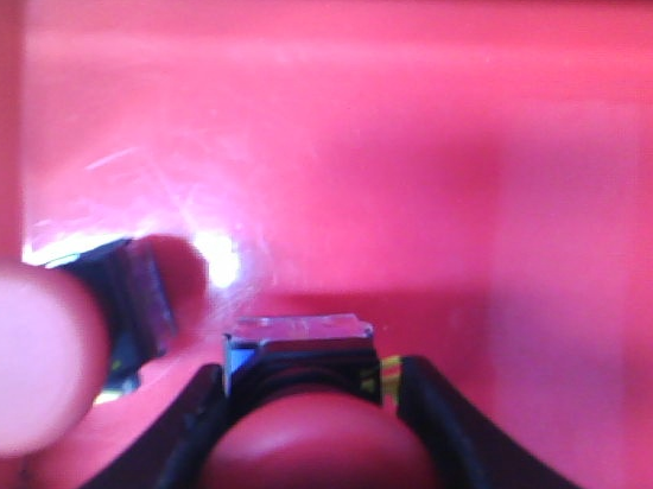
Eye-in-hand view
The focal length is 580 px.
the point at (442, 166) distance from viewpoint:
19.3 cm
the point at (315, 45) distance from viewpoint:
18.9 cm
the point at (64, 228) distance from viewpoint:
18.5 cm
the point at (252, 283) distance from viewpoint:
18.9 cm
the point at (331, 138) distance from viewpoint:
19.0 cm
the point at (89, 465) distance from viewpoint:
18.6 cm
